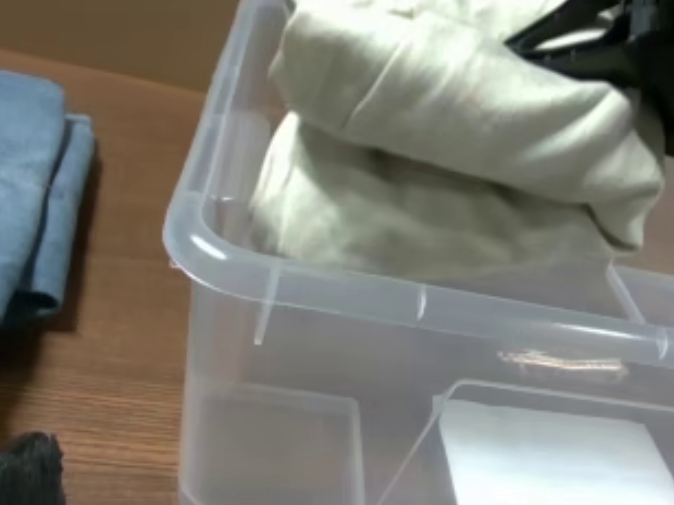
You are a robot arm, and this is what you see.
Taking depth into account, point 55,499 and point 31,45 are 549 mm apart.
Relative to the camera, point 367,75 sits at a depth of 243 mm.
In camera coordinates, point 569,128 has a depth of 251 mm.
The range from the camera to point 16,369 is 322 mm.
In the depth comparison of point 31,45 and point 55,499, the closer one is point 55,499.
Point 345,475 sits 261 mm from the camera.
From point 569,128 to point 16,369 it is 250 mm.
